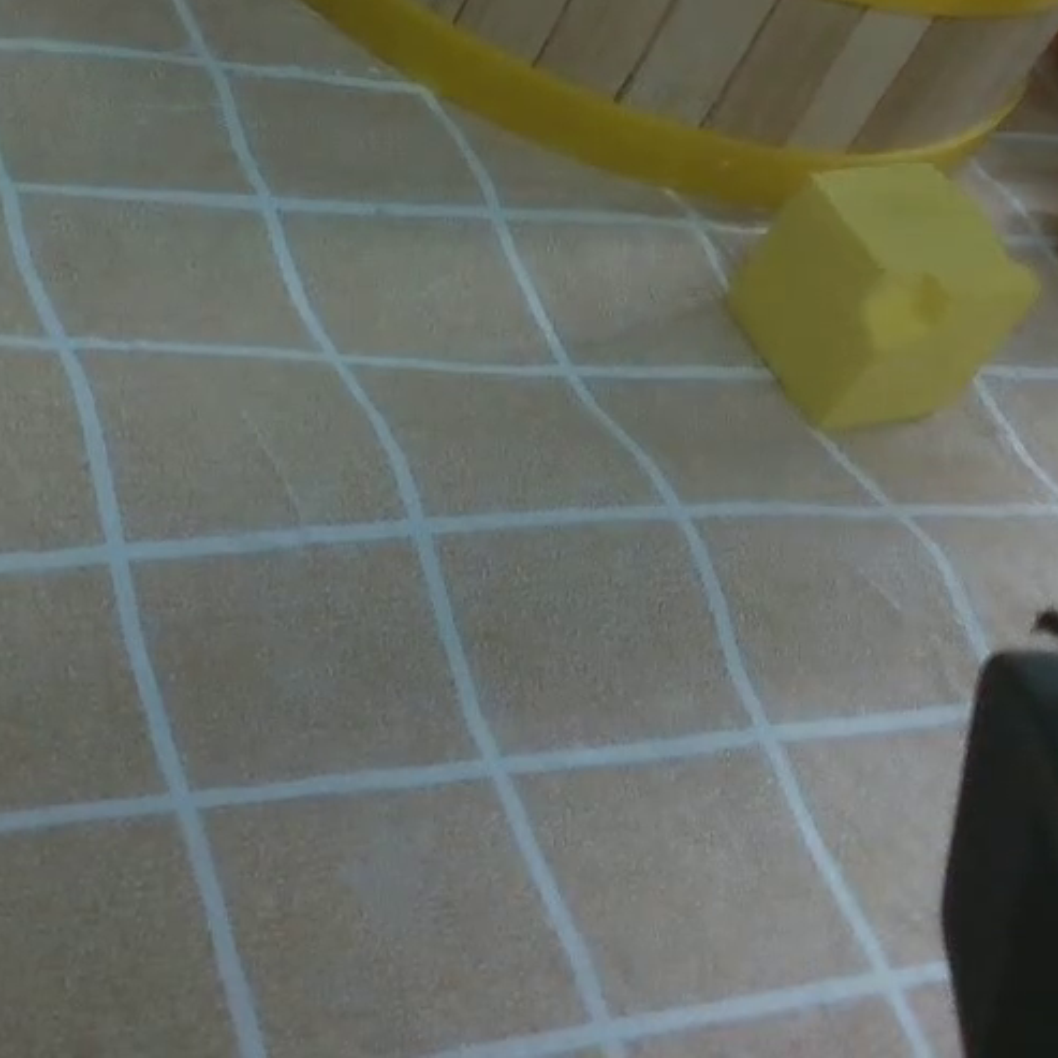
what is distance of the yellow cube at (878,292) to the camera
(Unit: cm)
34.5
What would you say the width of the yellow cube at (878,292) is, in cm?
4.9
